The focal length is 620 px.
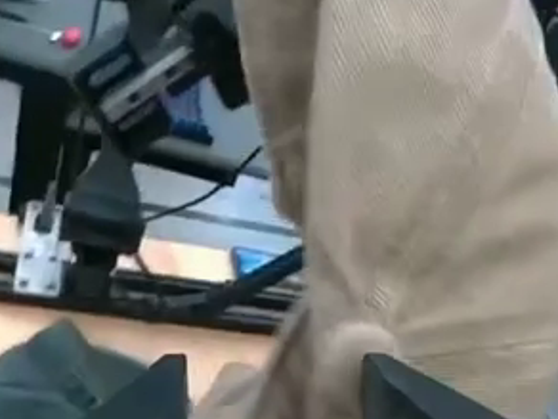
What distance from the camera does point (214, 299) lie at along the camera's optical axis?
2.482 ft

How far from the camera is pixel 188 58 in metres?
0.287

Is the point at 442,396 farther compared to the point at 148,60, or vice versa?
the point at 148,60

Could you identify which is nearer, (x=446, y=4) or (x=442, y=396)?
(x=442, y=396)

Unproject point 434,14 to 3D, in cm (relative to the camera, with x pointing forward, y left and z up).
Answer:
(13.7, -3.2, 4.0)

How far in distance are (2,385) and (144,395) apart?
517 mm

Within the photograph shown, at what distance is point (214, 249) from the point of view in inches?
35.66

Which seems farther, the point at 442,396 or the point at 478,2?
the point at 478,2

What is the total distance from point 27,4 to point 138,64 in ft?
3.174

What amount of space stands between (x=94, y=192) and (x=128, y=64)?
1.304 ft

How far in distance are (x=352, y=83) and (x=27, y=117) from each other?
37.31 inches

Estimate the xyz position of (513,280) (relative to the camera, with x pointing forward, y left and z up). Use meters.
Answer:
(0.145, -0.053, -0.016)

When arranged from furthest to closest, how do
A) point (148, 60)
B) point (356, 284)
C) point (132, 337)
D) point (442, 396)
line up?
point (132, 337) → point (148, 60) → point (356, 284) → point (442, 396)

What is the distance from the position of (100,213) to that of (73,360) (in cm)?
16.4

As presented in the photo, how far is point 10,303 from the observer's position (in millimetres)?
673

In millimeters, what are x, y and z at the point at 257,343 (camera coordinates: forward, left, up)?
(771, 29, -169)

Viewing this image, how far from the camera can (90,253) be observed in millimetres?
703

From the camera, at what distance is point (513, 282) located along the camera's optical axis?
0.476ft

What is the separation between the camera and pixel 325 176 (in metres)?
0.133

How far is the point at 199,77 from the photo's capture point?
29.3 centimetres

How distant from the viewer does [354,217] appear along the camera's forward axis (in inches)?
5.25

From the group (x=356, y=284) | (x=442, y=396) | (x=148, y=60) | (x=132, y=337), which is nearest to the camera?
(x=442, y=396)

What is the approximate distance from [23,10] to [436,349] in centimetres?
112.9
